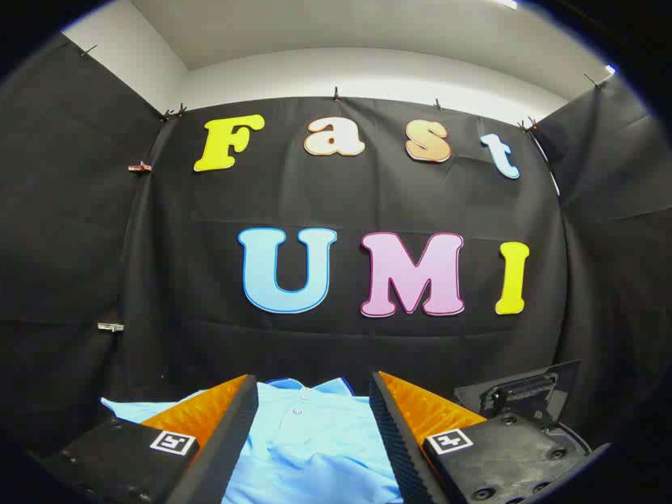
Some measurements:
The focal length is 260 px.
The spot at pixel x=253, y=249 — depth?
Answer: approximately 901mm
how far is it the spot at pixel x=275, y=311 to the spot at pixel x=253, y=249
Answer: approximately 265mm
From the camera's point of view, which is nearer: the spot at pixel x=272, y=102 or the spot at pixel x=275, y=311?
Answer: the spot at pixel x=275, y=311
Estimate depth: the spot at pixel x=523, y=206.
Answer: approximately 934mm
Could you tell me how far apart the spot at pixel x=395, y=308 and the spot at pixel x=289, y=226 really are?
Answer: approximately 501mm
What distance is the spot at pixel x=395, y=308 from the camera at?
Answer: approximately 859mm
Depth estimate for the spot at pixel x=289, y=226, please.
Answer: approximately 919mm
